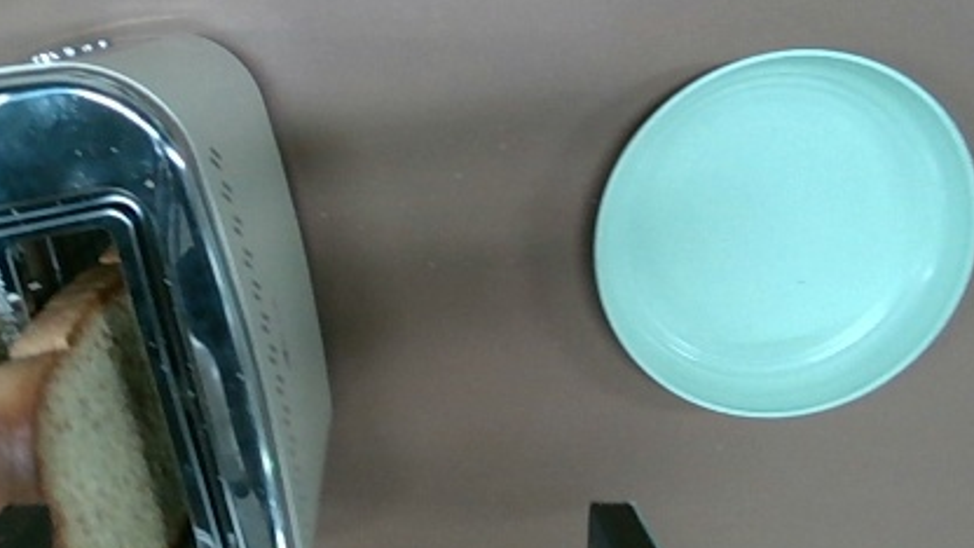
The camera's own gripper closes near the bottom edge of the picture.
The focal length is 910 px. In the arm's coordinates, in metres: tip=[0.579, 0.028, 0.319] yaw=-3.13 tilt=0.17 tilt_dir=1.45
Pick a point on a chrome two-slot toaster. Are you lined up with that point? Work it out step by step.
Chrome two-slot toaster: pixel (127, 151)
Where the gripper would land: (375, 140)
Error right in the picture ≈ -0.075 m
Error up in the picture ≈ 0.038 m
Picture right, in the arm's axes = (cos(yaw), sin(yaw)) = (cos(-3.13), sin(-3.13)) = (-1.000, -0.012)
Picture up, in the arm's axes = (-sin(yaw), cos(yaw)) = (0.012, -1.000)
Move = error right × picture right + error up × picture up = -0.075 × (-1.000, -0.012) + 0.038 × (0.012, -1.000) = (0.075, -0.037) m
Goal = tip + move = (0.579, 0.028) + (0.075, -0.037) = (0.654, -0.009) m
Length of the move = √(0.075² + (-0.037)²) = 0.084 m
Lined up (within 0.02 m)? 0.084 ≥ 0.02, so no
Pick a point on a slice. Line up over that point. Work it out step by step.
Slice: pixel (71, 420)
Where the gripper would land: (375, 140)
Error right in the picture ≈ -0.095 m
Error up in the picture ≈ -0.047 m
Picture right, in the arm's axes = (cos(yaw), sin(yaw)) = (cos(-3.13), sin(-3.13)) = (-1.000, -0.012)
Picture up, in the arm's axes = (-sin(yaw), cos(yaw)) = (0.012, -1.000)
Move = error right × picture right + error up × picture up = -0.095 × (-1.000, -0.012) + (-0.047) × (0.012, -1.000) = (0.094, 0.048) m
Goal = tip + move = (0.579, 0.028) + (0.094, 0.048) = (0.673, 0.076) m
Length of the move = √(0.094² + 0.048²) = 0.106 m
Already lined up (within 0.02 m)? 0.106 ≥ 0.02, so no
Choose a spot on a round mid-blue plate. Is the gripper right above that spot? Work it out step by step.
Round mid-blue plate: pixel (792, 209)
Where the gripper would land: (375, 140)
Error right in the picture ≈ 0.223 m
Error up in the picture ≈ -0.042 m
Picture right, in the arm's axes = (cos(yaw), sin(yaw)) = (cos(-3.13), sin(-3.13)) = (-1.000, -0.012)
Picture up, in the arm's axes = (-sin(yaw), cos(yaw)) = (0.012, -1.000)
Move = error right × picture right + error up × picture up = 0.223 × (-1.000, -0.012) + (-0.042) × (0.012, -1.000) = (-0.224, 0.039) m
Goal = tip + move = (0.579, 0.028) + (-0.224, 0.039) = (0.355, 0.067) m
Length of the move = √((-0.224)² + 0.039²) = 0.227 m
Lined up (within 0.02 m)? 0.227 ≥ 0.02, so no
